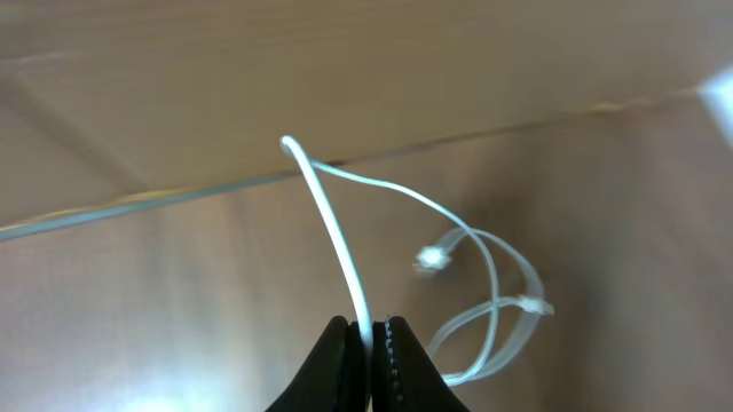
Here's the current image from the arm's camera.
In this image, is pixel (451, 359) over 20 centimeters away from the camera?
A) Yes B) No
A
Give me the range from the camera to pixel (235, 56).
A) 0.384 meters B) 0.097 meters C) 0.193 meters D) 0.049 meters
C
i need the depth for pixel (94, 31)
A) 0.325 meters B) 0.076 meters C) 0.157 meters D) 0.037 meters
C
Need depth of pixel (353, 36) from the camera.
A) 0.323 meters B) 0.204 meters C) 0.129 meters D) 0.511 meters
B
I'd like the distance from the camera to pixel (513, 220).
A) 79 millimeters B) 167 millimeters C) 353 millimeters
C
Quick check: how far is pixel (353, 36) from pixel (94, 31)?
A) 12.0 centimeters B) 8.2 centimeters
A
